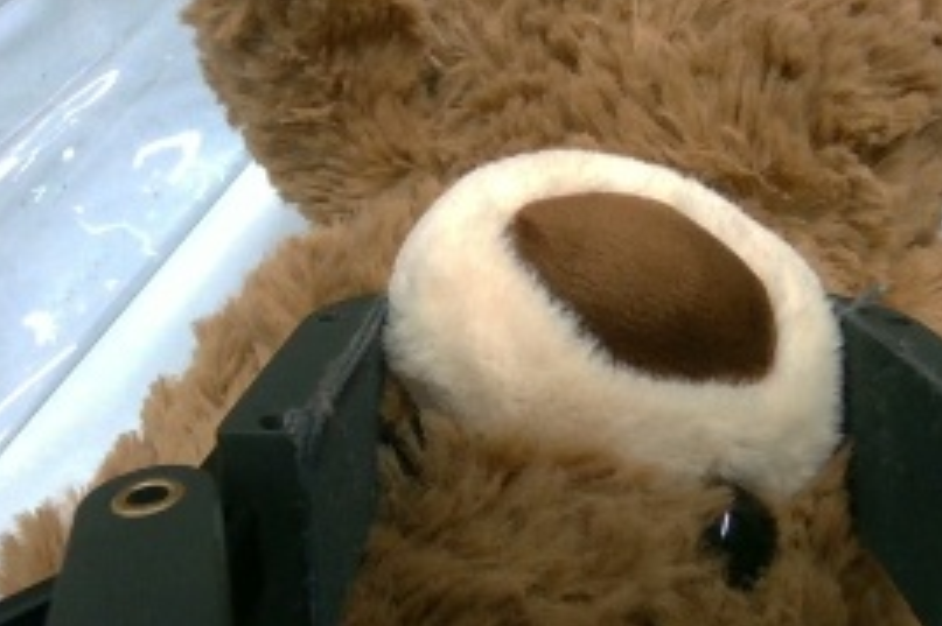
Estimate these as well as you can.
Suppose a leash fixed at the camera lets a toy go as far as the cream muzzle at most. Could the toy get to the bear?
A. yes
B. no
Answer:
B. no
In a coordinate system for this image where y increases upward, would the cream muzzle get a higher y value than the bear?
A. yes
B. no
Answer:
B. no
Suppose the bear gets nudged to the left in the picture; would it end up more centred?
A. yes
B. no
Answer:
A. yes
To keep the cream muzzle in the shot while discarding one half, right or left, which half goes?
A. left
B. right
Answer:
A. left
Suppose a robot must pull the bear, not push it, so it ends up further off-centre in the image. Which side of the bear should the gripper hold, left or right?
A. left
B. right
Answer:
B. right
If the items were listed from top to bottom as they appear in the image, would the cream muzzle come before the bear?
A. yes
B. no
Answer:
B. no
